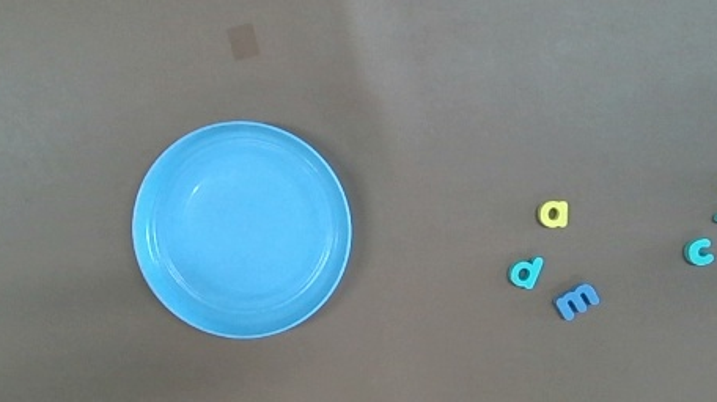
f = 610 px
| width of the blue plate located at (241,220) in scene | 19.8 cm |
